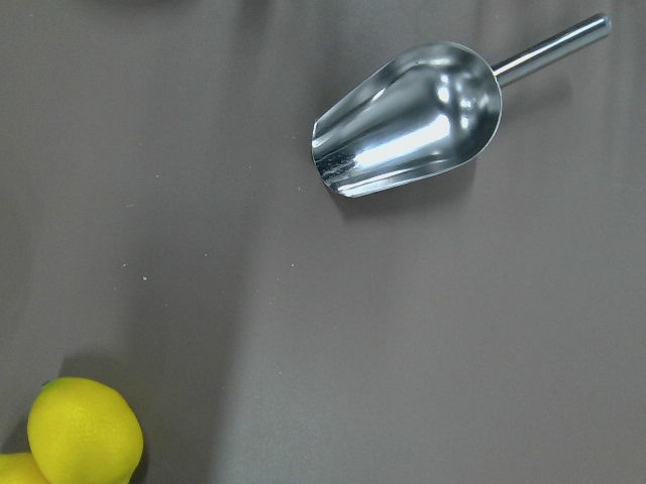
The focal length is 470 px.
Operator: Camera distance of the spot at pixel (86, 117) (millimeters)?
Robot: 379
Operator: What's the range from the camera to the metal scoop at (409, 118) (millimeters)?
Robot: 364
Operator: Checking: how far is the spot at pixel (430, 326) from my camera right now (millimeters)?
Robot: 380
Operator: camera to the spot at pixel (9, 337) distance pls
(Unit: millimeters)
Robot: 367
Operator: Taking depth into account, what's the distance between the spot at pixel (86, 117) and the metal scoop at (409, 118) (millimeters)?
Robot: 260
